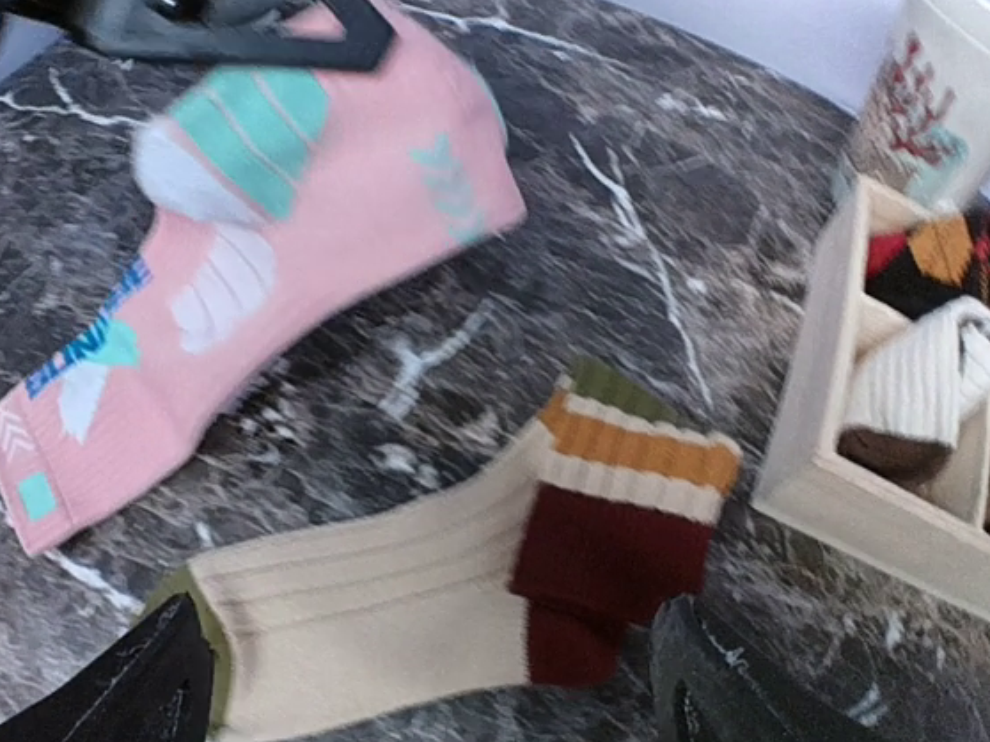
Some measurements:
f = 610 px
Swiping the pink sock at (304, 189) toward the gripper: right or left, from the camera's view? Right
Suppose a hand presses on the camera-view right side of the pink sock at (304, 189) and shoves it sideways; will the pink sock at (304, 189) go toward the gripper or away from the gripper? Away from the gripper
